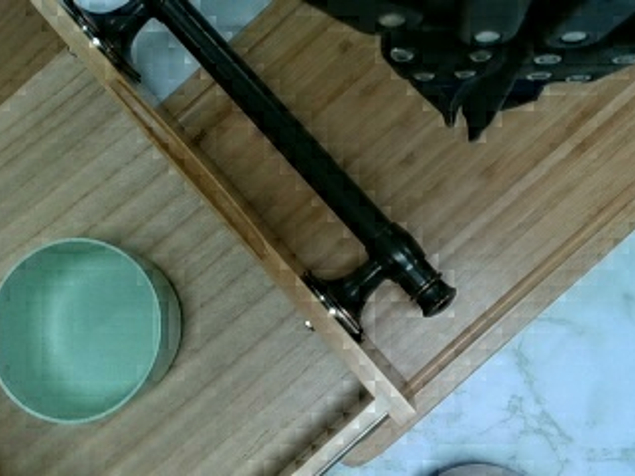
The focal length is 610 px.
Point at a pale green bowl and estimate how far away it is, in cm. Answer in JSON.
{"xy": [78, 328], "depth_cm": 41.5}
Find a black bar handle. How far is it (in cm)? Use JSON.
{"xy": [302, 157], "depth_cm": 36.7}
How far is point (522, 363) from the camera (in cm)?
42.6
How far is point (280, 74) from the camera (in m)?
0.45
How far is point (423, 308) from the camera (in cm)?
35.2
